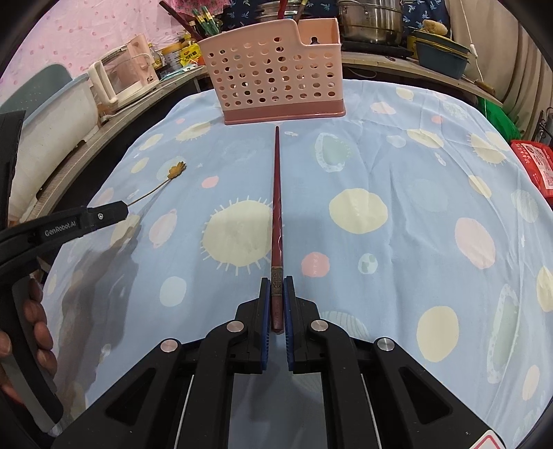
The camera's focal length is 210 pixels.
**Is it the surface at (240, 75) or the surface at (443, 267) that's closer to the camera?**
The surface at (443, 267)

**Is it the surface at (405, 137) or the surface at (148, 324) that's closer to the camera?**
The surface at (148, 324)

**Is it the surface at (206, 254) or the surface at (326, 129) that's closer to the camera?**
The surface at (206, 254)

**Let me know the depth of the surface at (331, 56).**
Approximately 7 inches

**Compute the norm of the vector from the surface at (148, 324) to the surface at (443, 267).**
Approximately 8 inches

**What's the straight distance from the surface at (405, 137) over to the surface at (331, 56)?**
Approximately 5 inches

